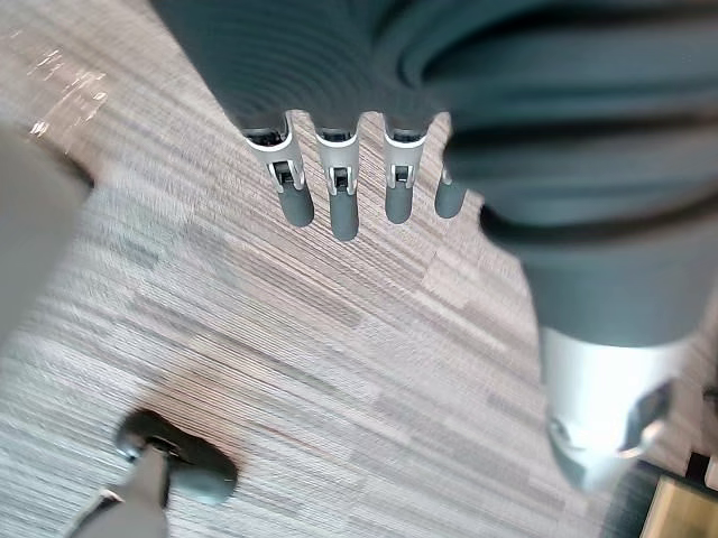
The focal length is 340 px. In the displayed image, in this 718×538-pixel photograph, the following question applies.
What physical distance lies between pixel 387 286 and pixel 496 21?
572 millimetres

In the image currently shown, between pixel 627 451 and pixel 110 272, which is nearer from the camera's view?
pixel 627 451

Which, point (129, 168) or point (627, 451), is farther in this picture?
point (129, 168)

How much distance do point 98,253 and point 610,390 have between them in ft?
1.876

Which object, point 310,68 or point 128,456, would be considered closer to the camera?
point 310,68

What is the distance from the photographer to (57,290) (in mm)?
448

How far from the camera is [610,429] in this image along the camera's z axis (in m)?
0.082

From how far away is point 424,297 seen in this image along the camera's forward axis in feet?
2.109

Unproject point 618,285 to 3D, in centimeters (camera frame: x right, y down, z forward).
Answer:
(4.4, 0.1, 6.0)

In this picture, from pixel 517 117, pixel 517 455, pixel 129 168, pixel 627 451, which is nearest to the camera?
pixel 517 117

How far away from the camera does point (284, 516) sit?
1.894 feet

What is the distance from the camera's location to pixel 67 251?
1.469 ft

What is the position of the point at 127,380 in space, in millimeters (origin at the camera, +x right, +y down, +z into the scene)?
(-343, 144, 485)

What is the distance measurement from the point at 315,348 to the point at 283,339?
0.057m

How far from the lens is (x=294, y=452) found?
0.576 m

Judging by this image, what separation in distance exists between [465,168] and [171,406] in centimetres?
57.9

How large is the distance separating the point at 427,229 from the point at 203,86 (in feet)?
1.382

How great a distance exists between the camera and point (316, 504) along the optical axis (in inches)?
23.41

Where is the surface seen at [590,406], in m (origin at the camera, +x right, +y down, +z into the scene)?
(0.052, 0.030, 0.081)

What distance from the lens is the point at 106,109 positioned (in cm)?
45.2

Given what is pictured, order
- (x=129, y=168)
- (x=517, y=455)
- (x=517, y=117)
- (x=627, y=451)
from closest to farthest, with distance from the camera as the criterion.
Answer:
(x=517, y=117) → (x=627, y=451) → (x=129, y=168) → (x=517, y=455)

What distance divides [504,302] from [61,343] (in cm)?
73.6

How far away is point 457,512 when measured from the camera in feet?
2.272
